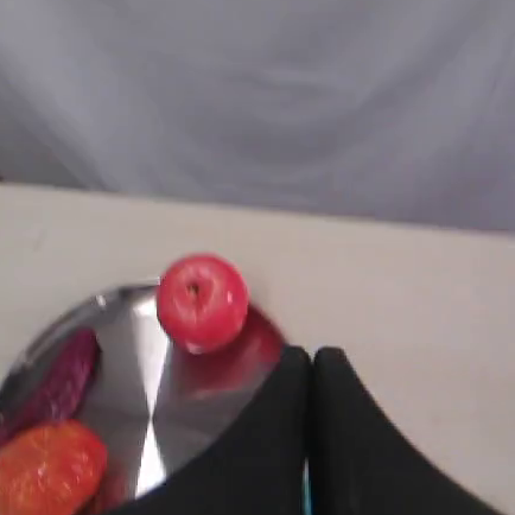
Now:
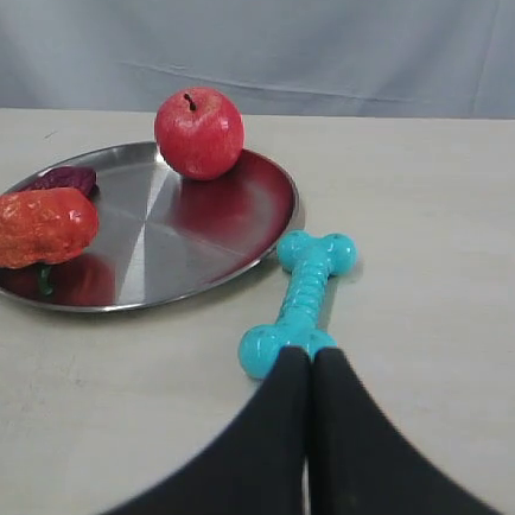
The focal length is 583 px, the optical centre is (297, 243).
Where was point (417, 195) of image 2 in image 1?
[422, 378]
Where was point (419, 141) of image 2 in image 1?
[427, 281]
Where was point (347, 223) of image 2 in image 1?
hidden
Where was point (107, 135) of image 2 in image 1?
[103, 249]
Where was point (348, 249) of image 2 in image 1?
hidden
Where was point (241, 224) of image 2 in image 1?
hidden
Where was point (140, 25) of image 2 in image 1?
[125, 28]
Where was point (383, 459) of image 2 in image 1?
on the gripper
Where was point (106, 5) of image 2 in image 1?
[86, 6]
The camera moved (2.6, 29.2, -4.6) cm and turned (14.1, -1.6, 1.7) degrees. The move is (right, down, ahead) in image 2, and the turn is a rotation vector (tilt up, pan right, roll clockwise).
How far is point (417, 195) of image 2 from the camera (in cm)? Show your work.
In image 1: (422, 378)
Lens distortion: small
Corrected for the turn = (422, 378) rotated by (-14.1, 1.6, -1.7) degrees = (459, 539)
Disparity in y = 539 - 195 = 344 px
Pixels from centre = 539 - 243 = 296 px
Depth = (focal length * move down - pixels from centre * move ahead) / disparity = (583 * 29.2 - 296 * (-4.6)) / 344 = (17023.6 - (-1361.6)) / 344 = 18385.2 / 344 = 53.4 cm
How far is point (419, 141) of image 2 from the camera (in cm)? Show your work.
In image 1: (427, 281)
Lens distortion: small
Corrected for the turn = (427, 281) rotated by (-14.1, 1.6, -1.7) degrees = (454, 427)
Disparity in y = 427 - 141 = 286 px
Pixels from centre = 427 - 243 = 184 px
Depth = (focal length * move down - pixels from centre * move ahead) / disparity = (583 * 29.2 - 184 * (-4.6)) / 286 = (17023.6 - (-846.4)) / 286 = 17870 / 286 = 62.5 cm
